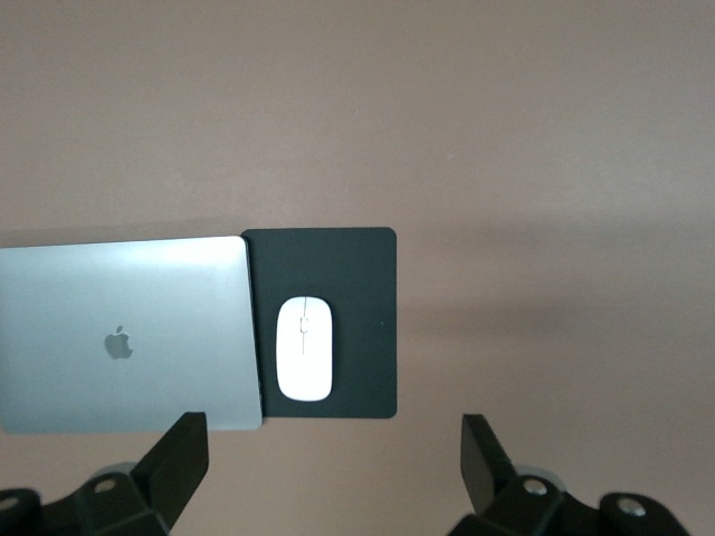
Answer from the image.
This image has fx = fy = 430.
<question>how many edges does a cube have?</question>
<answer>a cube has twelve edges.</answer>
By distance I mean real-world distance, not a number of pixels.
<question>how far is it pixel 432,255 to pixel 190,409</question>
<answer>Approx. 31 cm.</answer>
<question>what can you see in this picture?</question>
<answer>there's a silver laptop, a white mouse on a dark mouse pad, and two black gripper fingers at the bottom edge.</answer>
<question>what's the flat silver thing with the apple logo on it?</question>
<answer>a closed laptop</answer>
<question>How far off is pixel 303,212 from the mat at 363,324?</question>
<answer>Approx. 13 cm.</answer>
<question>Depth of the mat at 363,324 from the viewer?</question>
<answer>Approx. 46 cm.</answer>
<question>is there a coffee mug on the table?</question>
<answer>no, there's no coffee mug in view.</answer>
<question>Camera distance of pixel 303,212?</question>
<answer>Approx. 44 cm.</answer>
